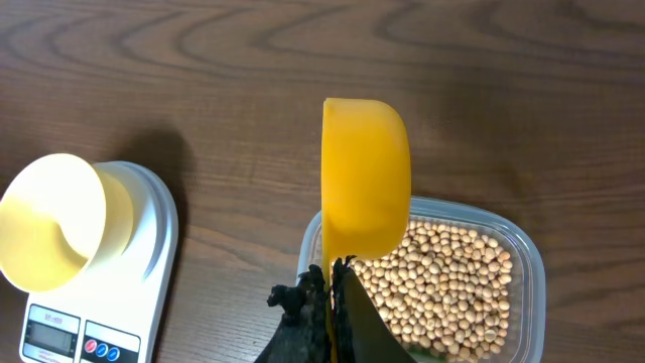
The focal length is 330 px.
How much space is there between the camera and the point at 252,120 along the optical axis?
349 millimetres

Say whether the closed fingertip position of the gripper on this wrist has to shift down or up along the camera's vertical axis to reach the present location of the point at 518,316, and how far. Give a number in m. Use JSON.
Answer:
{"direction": "down", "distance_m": 0.055}

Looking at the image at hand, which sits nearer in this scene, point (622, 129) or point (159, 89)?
point (622, 129)

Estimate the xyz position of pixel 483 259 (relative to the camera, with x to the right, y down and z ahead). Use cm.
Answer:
(11.8, 5.8, 23.4)

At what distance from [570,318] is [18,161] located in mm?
612

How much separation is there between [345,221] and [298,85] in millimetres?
277

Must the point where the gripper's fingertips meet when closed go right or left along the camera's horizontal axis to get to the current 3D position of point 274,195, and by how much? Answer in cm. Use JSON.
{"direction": "left", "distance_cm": 4.5}

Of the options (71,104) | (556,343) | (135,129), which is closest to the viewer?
(556,343)

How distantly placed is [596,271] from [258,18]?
0.403 m

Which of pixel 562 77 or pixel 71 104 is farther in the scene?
pixel 71 104

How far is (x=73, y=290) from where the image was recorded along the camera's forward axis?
32.8cm

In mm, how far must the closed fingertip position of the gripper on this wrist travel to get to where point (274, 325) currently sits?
236

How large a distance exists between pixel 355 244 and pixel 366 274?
0.523ft

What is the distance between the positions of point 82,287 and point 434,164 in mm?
368

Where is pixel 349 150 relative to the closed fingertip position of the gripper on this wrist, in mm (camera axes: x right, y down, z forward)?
(9, -43, 1)

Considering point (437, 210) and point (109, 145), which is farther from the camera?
point (109, 145)

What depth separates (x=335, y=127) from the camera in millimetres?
100

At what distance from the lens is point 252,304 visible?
0.312m

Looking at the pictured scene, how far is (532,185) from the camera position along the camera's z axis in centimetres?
27.8

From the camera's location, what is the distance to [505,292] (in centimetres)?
22.5

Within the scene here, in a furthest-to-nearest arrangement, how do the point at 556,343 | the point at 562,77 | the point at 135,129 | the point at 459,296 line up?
the point at 135,129 → the point at 562,77 → the point at 556,343 → the point at 459,296

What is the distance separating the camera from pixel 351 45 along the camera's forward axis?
1.117 ft

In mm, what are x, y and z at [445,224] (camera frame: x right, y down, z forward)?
(93, 33, 240)

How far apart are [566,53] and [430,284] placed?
0.245 meters

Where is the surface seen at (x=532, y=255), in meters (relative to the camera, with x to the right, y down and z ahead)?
(0.136, 0.048, 0.206)

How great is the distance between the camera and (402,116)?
0.315 meters

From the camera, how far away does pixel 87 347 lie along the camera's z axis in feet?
1.049
